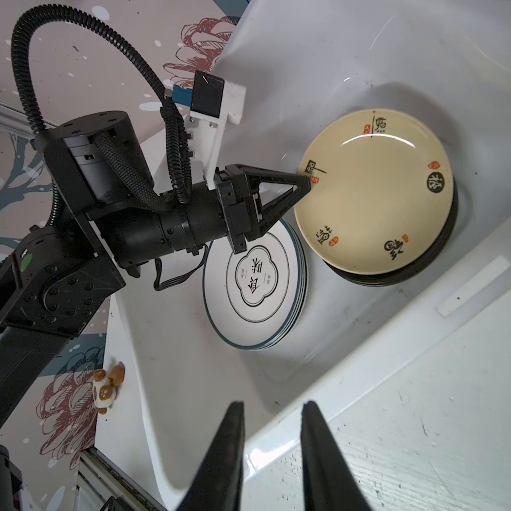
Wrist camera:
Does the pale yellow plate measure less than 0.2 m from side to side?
yep
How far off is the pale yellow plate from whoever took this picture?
approx. 0.301 m
